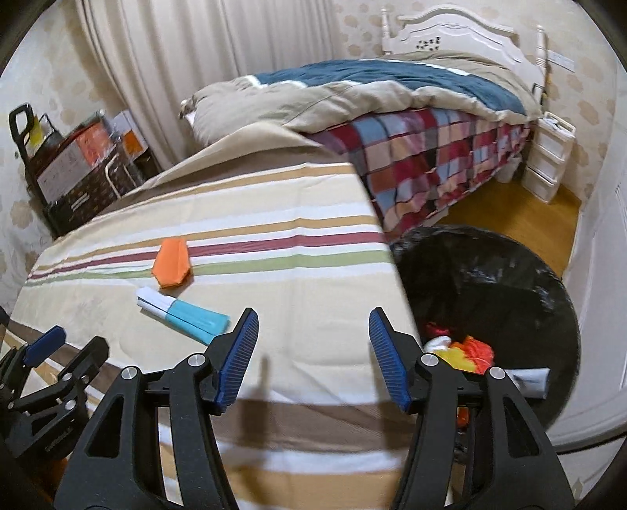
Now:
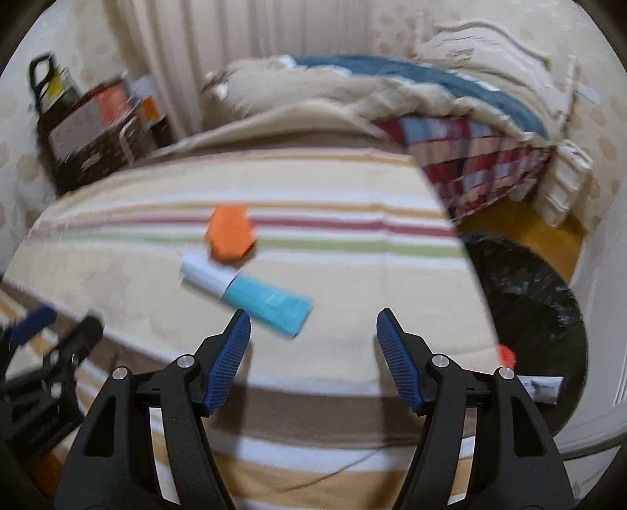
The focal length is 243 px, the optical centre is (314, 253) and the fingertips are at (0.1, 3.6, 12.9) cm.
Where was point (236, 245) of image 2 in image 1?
[175, 273]
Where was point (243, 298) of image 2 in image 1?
[179, 319]
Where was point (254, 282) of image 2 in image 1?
[186, 304]
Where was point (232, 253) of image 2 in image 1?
[171, 281]
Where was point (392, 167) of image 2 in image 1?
[326, 177]
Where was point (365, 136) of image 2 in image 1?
[304, 149]
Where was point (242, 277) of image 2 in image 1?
[178, 301]
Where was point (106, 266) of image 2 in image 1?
[89, 301]
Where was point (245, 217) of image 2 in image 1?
[184, 248]
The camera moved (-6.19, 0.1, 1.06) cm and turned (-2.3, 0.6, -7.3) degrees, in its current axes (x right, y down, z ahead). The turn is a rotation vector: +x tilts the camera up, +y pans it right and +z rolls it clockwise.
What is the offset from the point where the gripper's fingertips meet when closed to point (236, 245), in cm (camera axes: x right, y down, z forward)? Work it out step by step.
Same point in image 1: (175, 273)
Lens distortion: too large to triangulate
Depth: about 15.4 cm
Right of the camera: about -5.1 cm
Down from the camera: about -0.5 cm
From the fingertips = (right, down, depth) - fingertips = (-5.1, -0.5, 15.4) - (0.1, 3.6, 12.9) = (-5.2, -4.1, 2.5) cm
Between the fingers? no
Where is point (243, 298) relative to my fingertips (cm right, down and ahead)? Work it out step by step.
Same point in image 1: (179, 319)
Lens distortion: too large to triangulate
Depth: about 13.6 cm
Right of the camera: about -4.1 cm
Down from the camera: about 2.6 cm
From the fingertips = (right, down, depth) - fingertips = (-4.1, 2.6, 13.6) - (0.1, 3.6, 12.9) = (-4.2, -1.0, 0.7) cm
Between the fingers? maybe
